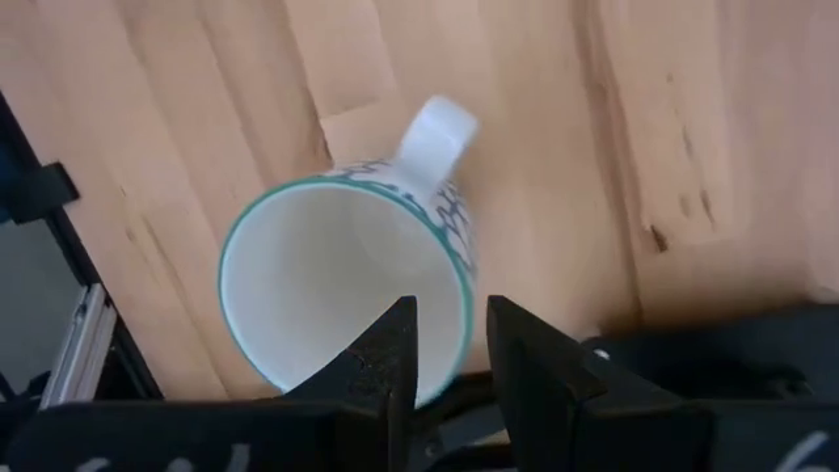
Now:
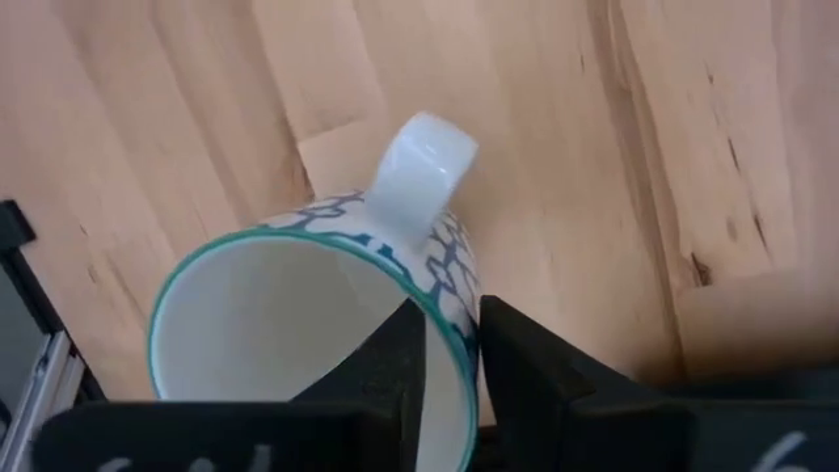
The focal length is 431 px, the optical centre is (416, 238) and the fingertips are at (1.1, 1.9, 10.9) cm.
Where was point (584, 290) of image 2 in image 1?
[559, 253]
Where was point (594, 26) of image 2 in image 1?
[577, 33]
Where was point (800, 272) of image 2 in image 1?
[736, 241]
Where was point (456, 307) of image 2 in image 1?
[459, 244]
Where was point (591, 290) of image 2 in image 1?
[566, 253]
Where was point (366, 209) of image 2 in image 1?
[391, 168]
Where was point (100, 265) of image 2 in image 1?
[137, 225]
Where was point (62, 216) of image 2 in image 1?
[104, 179]
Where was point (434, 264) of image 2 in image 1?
[443, 211]
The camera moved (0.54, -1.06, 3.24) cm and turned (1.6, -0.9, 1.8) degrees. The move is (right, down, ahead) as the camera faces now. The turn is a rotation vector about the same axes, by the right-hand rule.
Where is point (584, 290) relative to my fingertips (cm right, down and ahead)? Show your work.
Match in image 1: (559, 253)
Lens distortion: small
Corrected for the turn = (559, 253) rotated by (-1.6, 0.9, -1.8) degrees = (567, 261)
Disparity in y = 261 − 290 = -29 px
Pixels from centre = 261 − 238 = 23 px
Depth = (focal length × move down − pixels from centre × move ahead) / disparity = (431 × (-1.06) − 23 × 3.24) / (-29) = (-456.86 − 74.52) / (-29) = -531.38 / (-29) = 18.3 cm
Right of the camera = (x − centre x) × depth / focal length = (584 − 416) × 18.3 / 431 = 7.1 cm
Down from the camera = (y − centre y) × depth / focal length = (290 − 238) × 18.3 / 431 = 2.2 cm
Offset = (right, down, depth) − fingertips = (7.1, 2.2, 18.3) − (1.1, 1.9, 10.9) = (6.0, 0.3, 7.4) cm
Between the fingers? no
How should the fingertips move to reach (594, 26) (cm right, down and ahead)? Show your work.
Match in image 1: (577, 33)
Lens distortion: small
Corrected for the turn = (577, 33) rotated by (-1.6, 0.9, -1.8) degrees = (576, 41)
Disparity in x = 576 − 594 = -18 px
Pixels from centre = 576 − 416 = 160 px
Depth = (focal length × move right − pixels from centre × move ahead) / disparity = (431 × 0.54 − 160 × 3.24) / (-18) = (232.74 − 518.4) / (-18) = -285.66 / (-18) = 15.9 cm
Right of the camera = (x − centre x) × depth / focal length = (594 − 416) × 15.9 / 431 = 6.6 cm
Down from the camera = (y − centre y) × depth / focal length = (26 − 238) × 15.9 / 431 = -7.8 cm
Offset = (right, down, depth) − fingertips = (6.6, -7.8, 15.9) − (1.1, 1.9, 10.9) = (5.5, -9.7, 5.0) cm
Between the fingers? no
